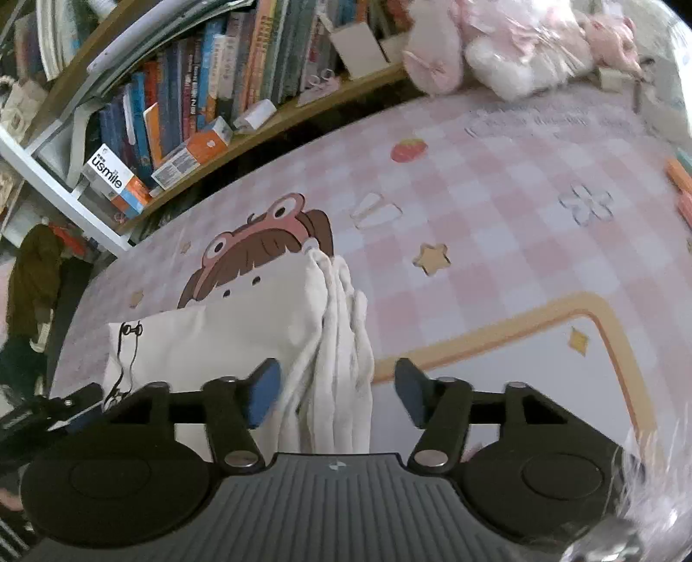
camera to point (85, 330) longer than camera to point (513, 89)? (yes/no)
Yes
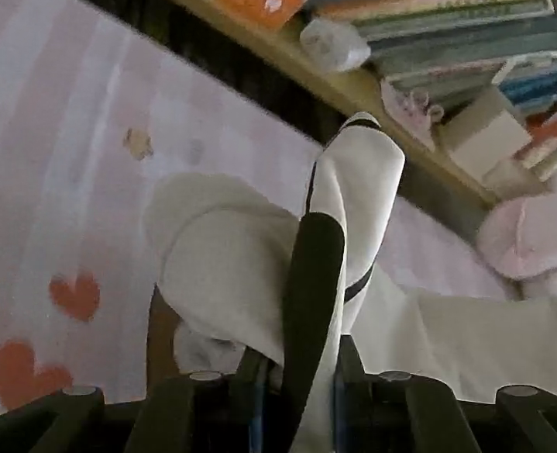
camera to point (469, 135) longer than camera to point (101, 302)? (yes/no)
Yes
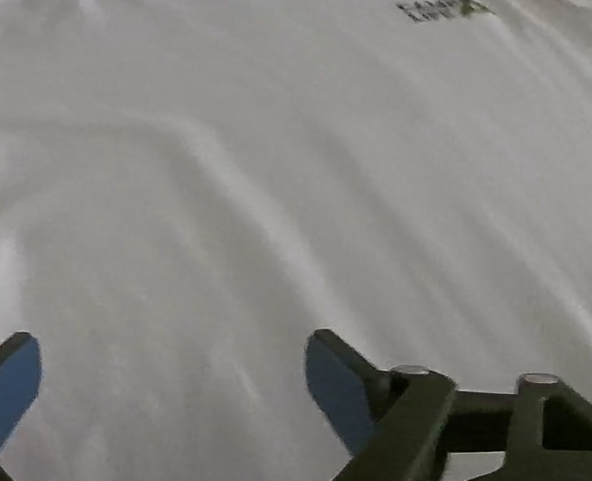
camera to point (581, 325) longer than camera to point (398, 157)? (yes/no)
No
